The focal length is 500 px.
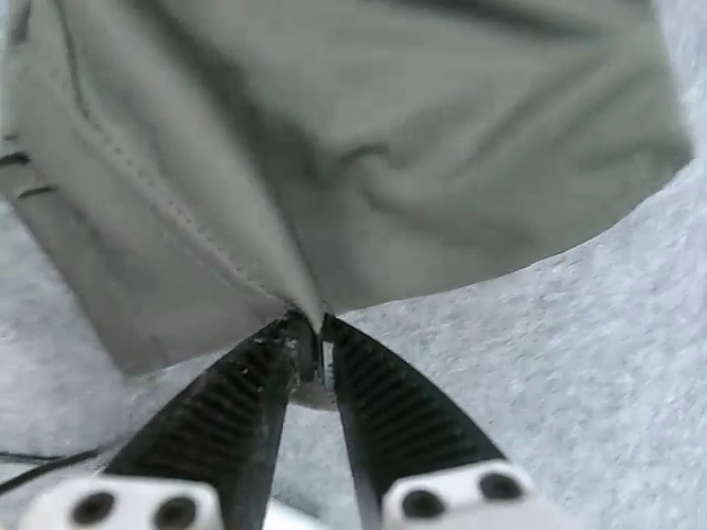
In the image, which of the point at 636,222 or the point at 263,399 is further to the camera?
the point at 636,222

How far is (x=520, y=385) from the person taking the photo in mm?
246

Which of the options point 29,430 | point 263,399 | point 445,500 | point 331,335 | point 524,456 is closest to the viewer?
point 445,500

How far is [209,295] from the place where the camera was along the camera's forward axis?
0.544ft

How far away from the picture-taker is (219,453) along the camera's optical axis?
0.09 meters

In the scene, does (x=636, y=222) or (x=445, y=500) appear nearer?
(x=445, y=500)

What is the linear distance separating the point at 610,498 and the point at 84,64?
354mm

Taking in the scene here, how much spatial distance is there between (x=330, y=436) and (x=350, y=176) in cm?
13.2

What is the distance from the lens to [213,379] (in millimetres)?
102

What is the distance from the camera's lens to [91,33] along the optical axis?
0.433 ft

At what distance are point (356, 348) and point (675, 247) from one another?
17.9 cm

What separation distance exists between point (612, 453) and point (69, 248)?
0.961 ft

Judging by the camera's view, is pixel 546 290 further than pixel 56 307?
Yes

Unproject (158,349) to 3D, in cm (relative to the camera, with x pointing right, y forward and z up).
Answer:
(-6.5, 17.4, -3.2)

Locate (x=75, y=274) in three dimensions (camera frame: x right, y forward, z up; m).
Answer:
(-0.087, 0.162, -0.006)

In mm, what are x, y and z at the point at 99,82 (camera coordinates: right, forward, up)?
(-67, 138, 48)

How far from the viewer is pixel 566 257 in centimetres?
21.3

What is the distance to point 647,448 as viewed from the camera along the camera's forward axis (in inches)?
11.44

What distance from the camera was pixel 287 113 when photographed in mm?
153

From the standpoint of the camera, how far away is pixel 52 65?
0.14m

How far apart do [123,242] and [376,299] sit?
3.40 inches

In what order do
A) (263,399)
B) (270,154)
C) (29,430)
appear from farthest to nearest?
(29,430), (270,154), (263,399)

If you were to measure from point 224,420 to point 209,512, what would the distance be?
2.3cm
